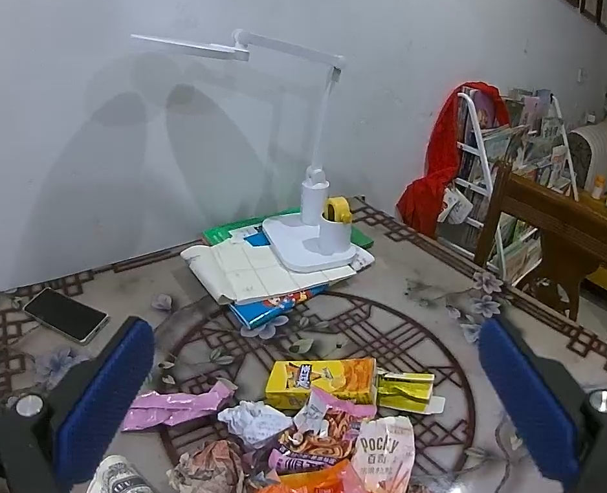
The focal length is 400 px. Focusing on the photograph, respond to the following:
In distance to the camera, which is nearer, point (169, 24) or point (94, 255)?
point (169, 24)

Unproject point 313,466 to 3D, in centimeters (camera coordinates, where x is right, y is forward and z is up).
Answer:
(0.8, 35.5, -22.1)

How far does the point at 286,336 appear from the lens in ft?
1.987

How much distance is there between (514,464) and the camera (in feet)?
1.303

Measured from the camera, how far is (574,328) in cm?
60.2

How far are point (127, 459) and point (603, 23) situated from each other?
10.894 feet

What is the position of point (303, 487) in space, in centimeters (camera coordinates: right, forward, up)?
(-0.2, 31.3, -21.9)

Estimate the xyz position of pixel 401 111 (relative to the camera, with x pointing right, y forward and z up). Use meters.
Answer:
(0.272, 1.038, 0.372)

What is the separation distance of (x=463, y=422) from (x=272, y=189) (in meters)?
0.637

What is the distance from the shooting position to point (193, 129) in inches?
28.24

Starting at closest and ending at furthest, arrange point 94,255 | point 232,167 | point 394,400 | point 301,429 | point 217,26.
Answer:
point 301,429, point 394,400, point 217,26, point 94,255, point 232,167

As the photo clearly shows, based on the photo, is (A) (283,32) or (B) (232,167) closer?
(A) (283,32)

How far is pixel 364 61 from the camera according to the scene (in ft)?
2.886

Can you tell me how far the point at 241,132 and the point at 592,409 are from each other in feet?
2.595

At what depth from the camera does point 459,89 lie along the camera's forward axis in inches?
43.73

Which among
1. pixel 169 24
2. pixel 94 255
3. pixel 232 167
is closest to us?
pixel 169 24

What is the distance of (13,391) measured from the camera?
0.434 m

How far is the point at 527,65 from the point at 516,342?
1.757 meters

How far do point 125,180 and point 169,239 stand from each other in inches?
6.56

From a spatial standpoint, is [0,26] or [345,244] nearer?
[0,26]

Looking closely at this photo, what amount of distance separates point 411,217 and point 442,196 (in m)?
0.120

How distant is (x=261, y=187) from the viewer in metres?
0.881

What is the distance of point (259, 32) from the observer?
0.693 m
